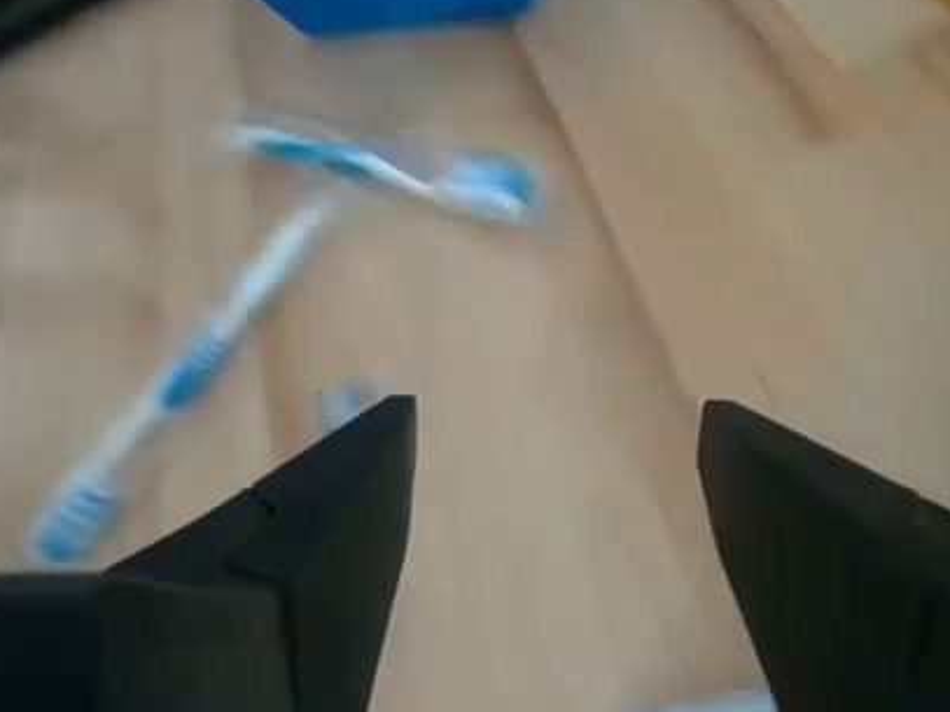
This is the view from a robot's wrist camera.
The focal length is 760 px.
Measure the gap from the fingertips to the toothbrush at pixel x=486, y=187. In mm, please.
Around 177 mm
